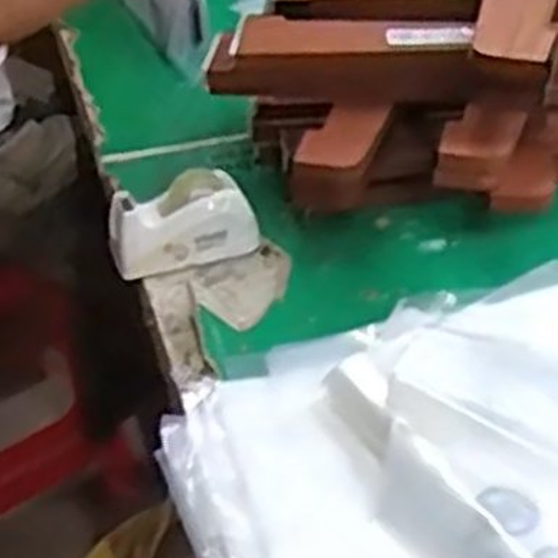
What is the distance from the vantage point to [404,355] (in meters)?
0.683

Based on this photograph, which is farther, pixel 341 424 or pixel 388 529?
pixel 341 424

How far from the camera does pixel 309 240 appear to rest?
2.910 feet

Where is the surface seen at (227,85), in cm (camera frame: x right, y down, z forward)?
(-4.4, -16.5, 89.6)

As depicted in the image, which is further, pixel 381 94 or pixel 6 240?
pixel 6 240

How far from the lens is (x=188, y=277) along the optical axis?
0.830 m

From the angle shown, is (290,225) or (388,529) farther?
(290,225)

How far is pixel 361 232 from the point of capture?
893 mm

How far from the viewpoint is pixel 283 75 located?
893mm

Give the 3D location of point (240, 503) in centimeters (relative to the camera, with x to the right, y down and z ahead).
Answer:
(-2.4, 13.3, 63.9)

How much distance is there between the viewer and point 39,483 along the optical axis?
141.5cm

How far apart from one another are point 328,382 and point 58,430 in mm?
784

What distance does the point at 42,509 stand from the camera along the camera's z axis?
1.421 m

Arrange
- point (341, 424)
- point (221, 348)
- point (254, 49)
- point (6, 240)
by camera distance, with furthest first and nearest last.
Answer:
point (6, 240) → point (254, 49) → point (221, 348) → point (341, 424)

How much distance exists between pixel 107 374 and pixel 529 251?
0.694 meters

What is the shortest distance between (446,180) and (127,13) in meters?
0.552

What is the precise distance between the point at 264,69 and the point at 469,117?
17.2cm

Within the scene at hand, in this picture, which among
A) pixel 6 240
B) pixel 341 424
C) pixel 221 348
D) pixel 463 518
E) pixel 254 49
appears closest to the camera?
pixel 463 518

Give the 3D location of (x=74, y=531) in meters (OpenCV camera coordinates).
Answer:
(-0.279, 0.343, 1.443)

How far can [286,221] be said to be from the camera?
0.907 m

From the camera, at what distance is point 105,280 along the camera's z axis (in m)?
1.315

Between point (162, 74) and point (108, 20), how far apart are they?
0.354 ft

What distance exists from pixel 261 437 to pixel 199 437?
0.040 m
